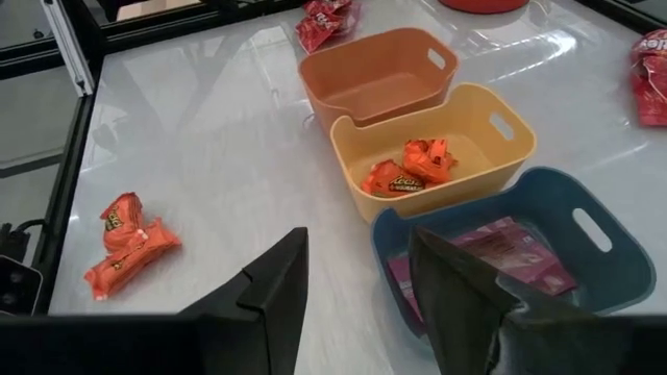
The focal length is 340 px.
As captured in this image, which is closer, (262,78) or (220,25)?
(262,78)

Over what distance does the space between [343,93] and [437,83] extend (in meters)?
0.109

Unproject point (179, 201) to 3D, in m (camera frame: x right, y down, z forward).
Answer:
(-0.153, 0.014, 0.339)

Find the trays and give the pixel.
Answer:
[394, 273]

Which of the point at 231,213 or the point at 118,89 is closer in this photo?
the point at 231,213

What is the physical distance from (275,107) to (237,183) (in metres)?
0.121

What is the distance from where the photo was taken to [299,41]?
0.511 meters

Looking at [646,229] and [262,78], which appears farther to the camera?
[262,78]

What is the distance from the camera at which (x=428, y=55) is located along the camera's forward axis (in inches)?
15.10

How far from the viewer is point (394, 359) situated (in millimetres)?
233

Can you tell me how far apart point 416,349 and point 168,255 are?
0.221 meters

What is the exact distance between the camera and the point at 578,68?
0.409 metres

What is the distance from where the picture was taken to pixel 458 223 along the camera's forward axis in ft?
0.889

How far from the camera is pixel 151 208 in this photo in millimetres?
337

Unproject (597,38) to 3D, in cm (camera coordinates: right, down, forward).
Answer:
(35.1, -19.7, 44.4)

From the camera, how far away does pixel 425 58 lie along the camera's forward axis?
390 mm

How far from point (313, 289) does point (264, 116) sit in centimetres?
22.7

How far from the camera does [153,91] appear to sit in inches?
18.41
